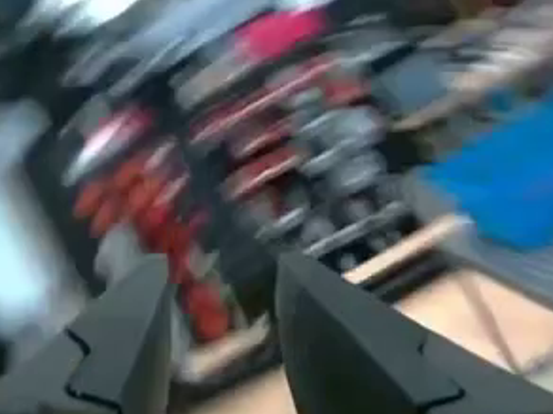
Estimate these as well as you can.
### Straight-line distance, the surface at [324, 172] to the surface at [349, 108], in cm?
about 26.7 centimeters

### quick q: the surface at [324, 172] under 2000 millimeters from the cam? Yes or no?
no

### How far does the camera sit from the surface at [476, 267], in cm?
about 49.1 centimeters

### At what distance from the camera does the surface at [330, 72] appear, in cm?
about 244.5 centimeters

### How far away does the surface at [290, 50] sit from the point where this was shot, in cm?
about 239.8 centimeters

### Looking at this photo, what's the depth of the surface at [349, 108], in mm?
about 2444 millimeters

